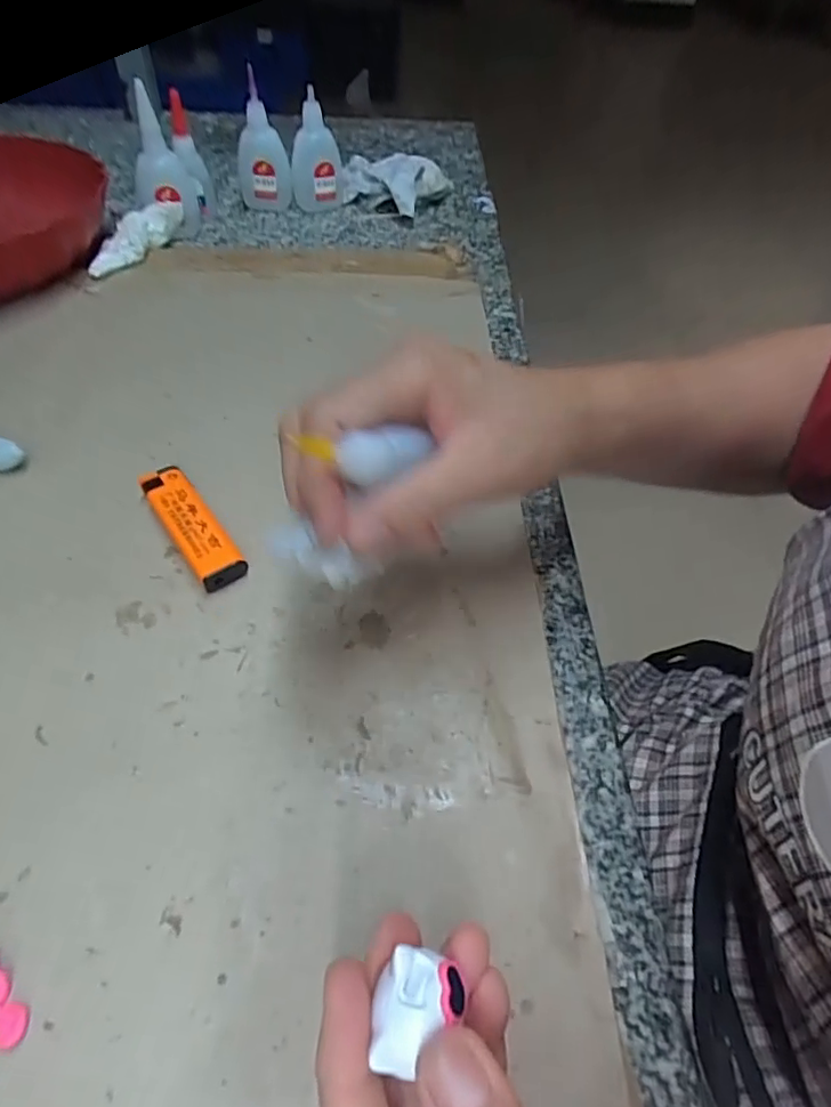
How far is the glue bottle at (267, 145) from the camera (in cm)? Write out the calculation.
Opposite edges: (248, 62), (259, 210)
Real size ≈ 12.6 cm
Apparent size = √((259 − 248)² + (210 − 62)²) = 148 px
Focal length ≈ 640 px
Distance from the camera = focal length × real size / apparent size = 640 × 12.6 / 148 = 54.5 cm
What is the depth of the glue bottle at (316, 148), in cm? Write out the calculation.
Opposite edges: (310, 84), (318, 212)
Real size ≈ 10.9 cm
Apparent size = √((318 − 310)² + (212 − 84)²) = 128 px
Distance from the camera = focal length × real size / apparent size = 640 × 10.9 / 128 = 54.5 cm
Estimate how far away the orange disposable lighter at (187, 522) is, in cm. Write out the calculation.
Opposite edges: (155, 472), (231, 584)
Real size ≈ 6.9 cm
Apparent size = √((231 − 155)² + (584 − 472)²) = 135 px
Distance from the camera = focal length × real size / apparent size = 640 × 6.9 / 135 = 32.7 cm
